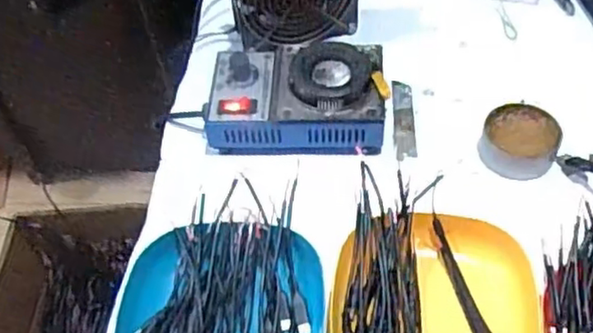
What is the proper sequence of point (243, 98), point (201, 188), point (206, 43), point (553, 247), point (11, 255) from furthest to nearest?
point (11, 255)
point (206, 43)
point (243, 98)
point (201, 188)
point (553, 247)

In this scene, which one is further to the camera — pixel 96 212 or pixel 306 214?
pixel 96 212

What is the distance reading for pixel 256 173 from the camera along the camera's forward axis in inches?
19.73

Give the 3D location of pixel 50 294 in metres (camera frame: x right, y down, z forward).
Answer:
(-0.333, 0.175, 0.917)

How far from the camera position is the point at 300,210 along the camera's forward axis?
0.489 metres

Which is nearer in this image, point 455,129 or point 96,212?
point 455,129

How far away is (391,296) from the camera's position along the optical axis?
464 millimetres

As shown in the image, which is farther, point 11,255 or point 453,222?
point 11,255

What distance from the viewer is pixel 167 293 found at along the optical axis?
47.8 centimetres

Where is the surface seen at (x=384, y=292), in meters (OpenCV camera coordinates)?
(0.062, 0.089, 0.466)

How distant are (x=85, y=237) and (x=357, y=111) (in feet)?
1.690

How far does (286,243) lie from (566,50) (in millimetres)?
351

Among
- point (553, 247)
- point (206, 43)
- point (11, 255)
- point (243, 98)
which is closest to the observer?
point (553, 247)

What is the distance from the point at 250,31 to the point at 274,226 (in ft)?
0.774

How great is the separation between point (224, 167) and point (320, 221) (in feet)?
0.279

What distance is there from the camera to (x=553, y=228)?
460 millimetres

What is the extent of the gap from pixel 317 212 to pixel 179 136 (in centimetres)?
16.6

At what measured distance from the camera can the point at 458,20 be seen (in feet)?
2.207

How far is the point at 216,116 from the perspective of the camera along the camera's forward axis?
0.553 metres

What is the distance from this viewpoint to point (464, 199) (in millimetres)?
498

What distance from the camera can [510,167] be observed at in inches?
21.22

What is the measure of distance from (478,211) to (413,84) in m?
0.174

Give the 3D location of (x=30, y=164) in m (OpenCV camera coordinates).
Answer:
(-0.484, -0.003, 1.230)
